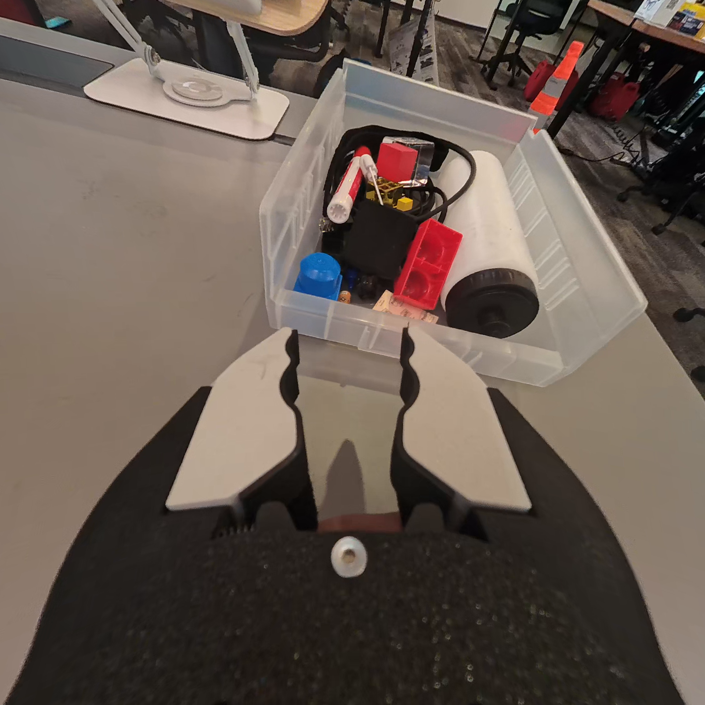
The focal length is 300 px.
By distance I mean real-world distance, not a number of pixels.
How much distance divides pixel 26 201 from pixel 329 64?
82.45 inches

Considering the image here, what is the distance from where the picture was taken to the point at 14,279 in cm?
21.2

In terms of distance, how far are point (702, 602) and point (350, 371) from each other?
0.852 ft

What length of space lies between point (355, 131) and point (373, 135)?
0.02 m

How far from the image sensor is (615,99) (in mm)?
3222

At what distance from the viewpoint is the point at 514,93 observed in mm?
3283

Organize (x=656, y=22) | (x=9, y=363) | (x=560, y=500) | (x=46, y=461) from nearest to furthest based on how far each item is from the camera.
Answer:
(x=560, y=500) → (x=46, y=461) → (x=9, y=363) → (x=656, y=22)

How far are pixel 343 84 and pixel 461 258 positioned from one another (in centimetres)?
22.6

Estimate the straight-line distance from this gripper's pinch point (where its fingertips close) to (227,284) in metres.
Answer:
0.15

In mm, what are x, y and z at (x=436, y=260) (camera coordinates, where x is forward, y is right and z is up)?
(253, 72, 79)

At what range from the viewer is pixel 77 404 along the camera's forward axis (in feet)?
0.58

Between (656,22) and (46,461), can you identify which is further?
(656,22)

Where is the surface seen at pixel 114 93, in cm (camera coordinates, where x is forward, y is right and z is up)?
(36.8, -29.6, 32.2)

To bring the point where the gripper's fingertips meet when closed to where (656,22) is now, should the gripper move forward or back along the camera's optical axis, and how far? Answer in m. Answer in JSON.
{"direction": "forward", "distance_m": 1.556}

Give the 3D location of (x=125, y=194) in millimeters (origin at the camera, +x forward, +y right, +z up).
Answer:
(280, -215, 149)

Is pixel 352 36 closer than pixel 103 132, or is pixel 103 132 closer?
pixel 103 132

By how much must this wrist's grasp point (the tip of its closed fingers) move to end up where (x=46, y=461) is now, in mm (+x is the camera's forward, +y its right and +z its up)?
(15, -163, -68)

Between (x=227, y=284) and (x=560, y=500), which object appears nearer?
(x=560, y=500)

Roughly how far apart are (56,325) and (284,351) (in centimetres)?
19.8

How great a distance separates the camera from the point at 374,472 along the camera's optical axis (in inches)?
7.37

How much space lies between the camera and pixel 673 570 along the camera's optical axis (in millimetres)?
188

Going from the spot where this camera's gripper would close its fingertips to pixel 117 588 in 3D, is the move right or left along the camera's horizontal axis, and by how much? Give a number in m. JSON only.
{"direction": "left", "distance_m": 0.038}

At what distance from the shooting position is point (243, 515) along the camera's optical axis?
2.52 inches

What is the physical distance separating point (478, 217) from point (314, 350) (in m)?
0.17

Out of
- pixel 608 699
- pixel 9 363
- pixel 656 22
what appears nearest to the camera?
pixel 608 699

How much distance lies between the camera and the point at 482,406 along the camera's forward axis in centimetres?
8.5

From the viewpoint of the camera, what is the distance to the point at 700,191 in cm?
227.1
